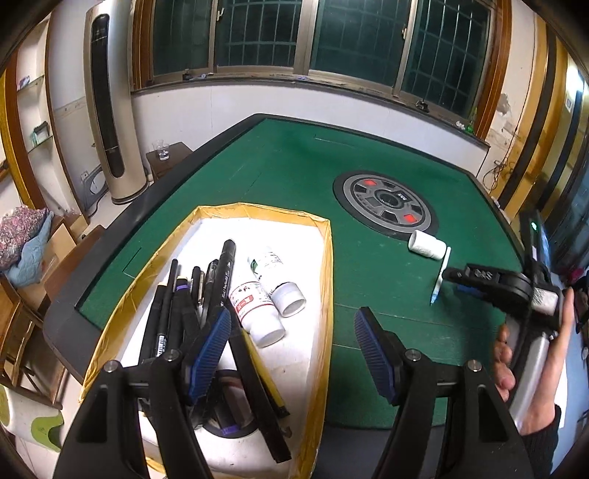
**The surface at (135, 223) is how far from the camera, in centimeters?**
28.3

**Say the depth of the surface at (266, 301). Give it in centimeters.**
19.2

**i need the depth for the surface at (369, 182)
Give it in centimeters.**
43.3

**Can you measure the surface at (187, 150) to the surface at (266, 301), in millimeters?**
1195

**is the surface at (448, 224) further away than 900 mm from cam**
No.

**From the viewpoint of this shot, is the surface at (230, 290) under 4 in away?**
No.

